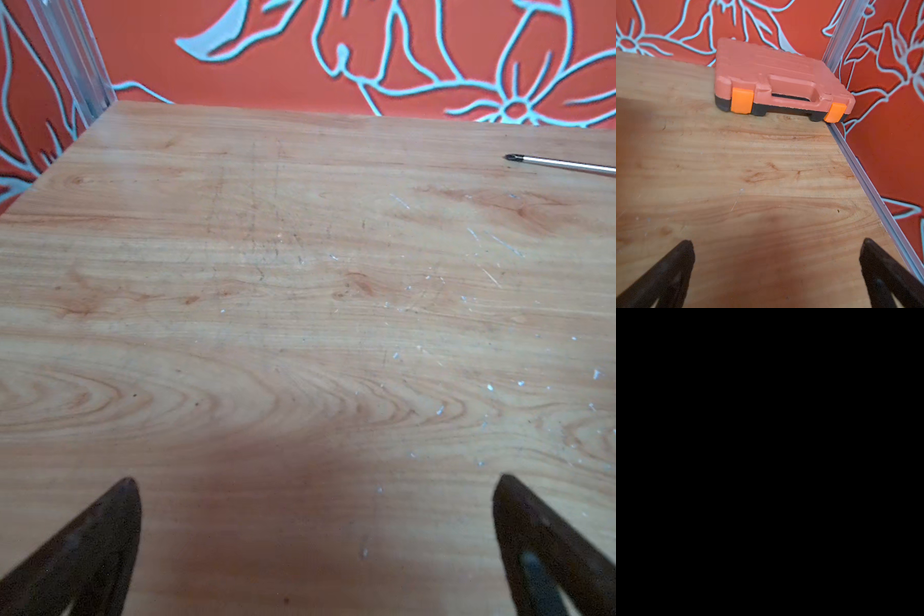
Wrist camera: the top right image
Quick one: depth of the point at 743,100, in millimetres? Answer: Maybe 289 mm.
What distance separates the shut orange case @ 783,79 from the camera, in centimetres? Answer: Somewhere near 32.7 cm.
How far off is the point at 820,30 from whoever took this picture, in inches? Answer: I'd estimate 16.9 in.
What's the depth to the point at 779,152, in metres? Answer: 0.280 m or so.
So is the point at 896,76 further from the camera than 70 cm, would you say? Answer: no
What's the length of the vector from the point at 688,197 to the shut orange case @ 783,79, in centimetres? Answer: ~24.9 cm
